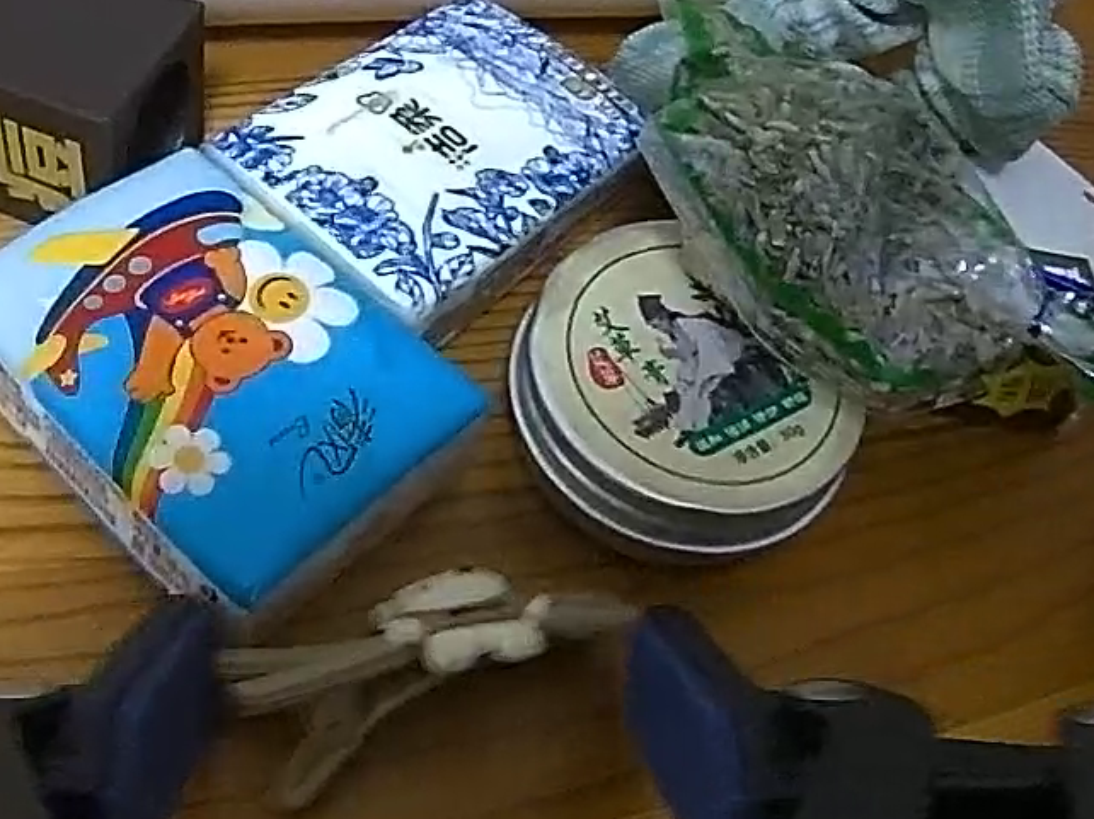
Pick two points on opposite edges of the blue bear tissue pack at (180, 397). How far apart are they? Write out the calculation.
Actual size ~ 5.2 cm
Opposite edges: (76, 493), (340, 252)
Apparent size = sqrt((340 - 76)**2 + (493 - 252)**2) = 357 px
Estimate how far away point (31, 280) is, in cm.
17.3
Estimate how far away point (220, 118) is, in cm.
22.7
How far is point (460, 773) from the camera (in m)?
0.163
